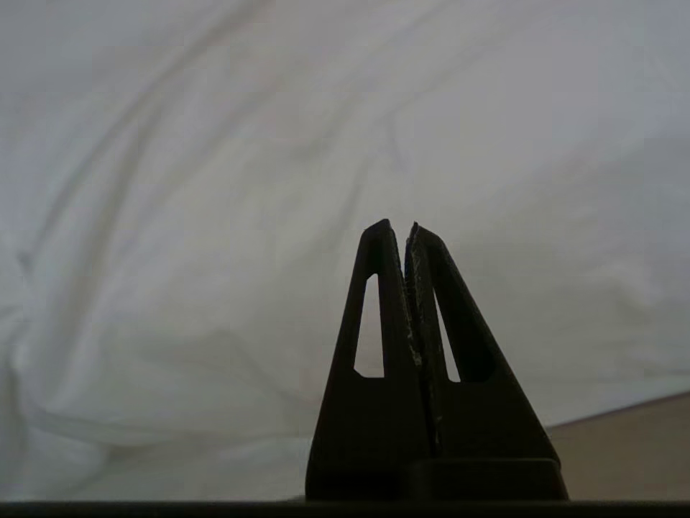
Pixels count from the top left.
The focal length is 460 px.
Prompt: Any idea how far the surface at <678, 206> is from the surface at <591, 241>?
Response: around 0.05 metres

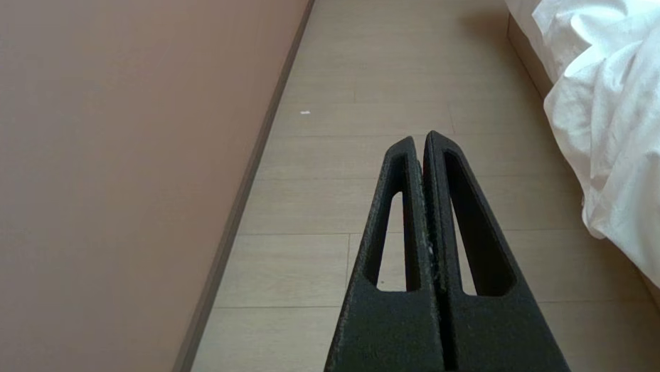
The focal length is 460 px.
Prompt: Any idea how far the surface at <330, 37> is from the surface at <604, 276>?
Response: around 1.24 metres

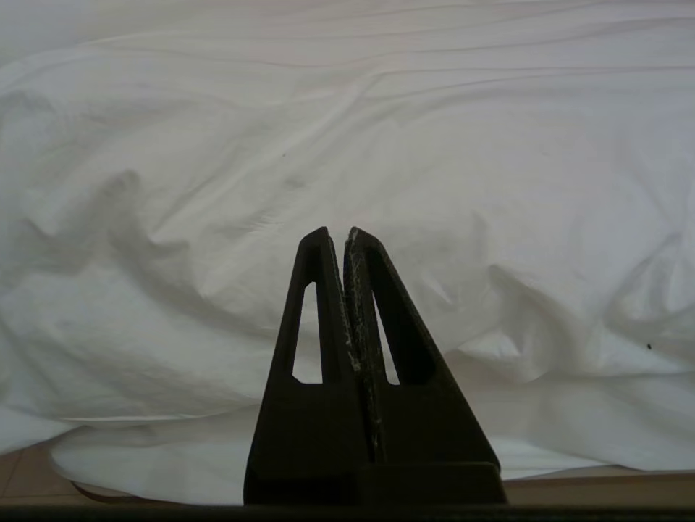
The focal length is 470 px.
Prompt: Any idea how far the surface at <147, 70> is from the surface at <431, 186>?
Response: around 0.23 metres

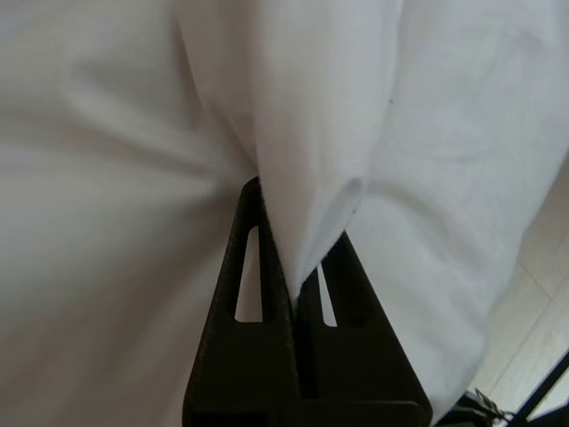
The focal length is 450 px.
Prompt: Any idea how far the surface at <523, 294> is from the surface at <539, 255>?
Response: around 0.11 metres

